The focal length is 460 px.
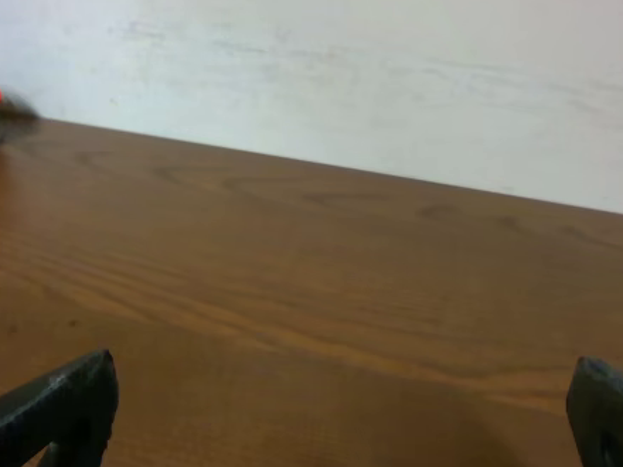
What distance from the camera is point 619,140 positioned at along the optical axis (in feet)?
1.683

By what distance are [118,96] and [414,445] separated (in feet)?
2.010

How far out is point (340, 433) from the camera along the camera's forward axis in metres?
0.279

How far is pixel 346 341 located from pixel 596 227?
1.208ft

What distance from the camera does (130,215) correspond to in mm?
487

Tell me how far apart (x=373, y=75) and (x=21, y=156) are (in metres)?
0.450

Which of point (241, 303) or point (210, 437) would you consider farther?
point (241, 303)

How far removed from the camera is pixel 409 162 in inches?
23.49

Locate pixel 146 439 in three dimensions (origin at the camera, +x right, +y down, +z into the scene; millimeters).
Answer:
(-94, 118, 273)

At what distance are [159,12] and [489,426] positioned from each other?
1.957ft

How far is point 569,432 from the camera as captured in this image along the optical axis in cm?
28.3

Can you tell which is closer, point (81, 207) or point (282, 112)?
point (81, 207)

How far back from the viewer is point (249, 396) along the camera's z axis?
30.0 centimetres

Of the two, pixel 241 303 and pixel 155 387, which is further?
pixel 241 303

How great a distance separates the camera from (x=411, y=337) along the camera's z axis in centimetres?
35.2

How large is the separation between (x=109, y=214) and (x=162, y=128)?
23.1 cm

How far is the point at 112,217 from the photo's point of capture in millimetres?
483

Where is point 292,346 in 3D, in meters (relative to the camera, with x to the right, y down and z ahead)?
(-0.013, 0.082, 0.340)

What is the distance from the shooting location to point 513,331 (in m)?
0.361

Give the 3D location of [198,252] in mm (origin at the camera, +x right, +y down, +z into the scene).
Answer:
(-103, 18, 435)

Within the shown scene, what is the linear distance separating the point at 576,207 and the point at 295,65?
401mm

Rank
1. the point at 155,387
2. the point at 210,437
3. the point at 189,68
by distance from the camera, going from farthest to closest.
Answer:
the point at 189,68 > the point at 155,387 > the point at 210,437

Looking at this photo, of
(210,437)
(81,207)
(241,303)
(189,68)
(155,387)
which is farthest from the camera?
(189,68)
